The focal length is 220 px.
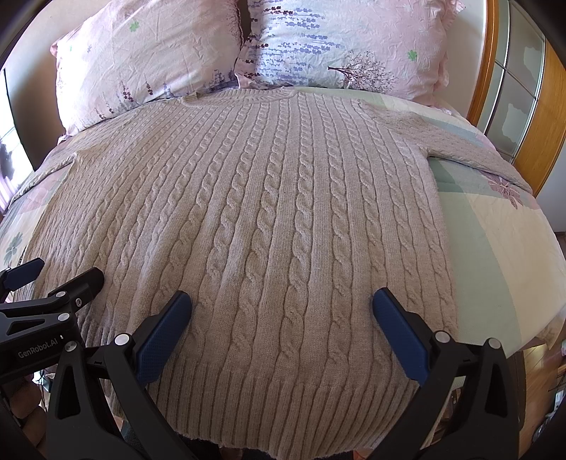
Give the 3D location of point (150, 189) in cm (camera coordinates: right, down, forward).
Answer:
(-12.0, -3.8, 17.2)

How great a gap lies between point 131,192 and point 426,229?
0.847 ft

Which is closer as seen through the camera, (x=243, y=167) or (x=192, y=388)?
(x=192, y=388)

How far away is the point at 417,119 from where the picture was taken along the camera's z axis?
28.5 cm

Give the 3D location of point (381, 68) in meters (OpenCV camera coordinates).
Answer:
(0.194, -0.315, 0.300)

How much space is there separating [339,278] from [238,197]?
0.306 feet

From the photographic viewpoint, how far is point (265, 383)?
86 millimetres

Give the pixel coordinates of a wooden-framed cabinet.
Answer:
(512,92)

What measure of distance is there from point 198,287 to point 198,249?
2.7cm

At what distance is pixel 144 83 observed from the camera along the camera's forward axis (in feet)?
0.99

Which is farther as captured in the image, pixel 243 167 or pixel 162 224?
pixel 243 167

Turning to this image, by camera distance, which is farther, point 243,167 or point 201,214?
point 243,167

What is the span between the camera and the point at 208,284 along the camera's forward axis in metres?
0.12

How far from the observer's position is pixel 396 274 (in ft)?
0.40

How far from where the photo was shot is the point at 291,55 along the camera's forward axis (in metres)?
0.32

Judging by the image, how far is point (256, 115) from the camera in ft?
0.88

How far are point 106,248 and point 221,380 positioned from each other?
0.13 metres

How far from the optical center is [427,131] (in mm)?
261
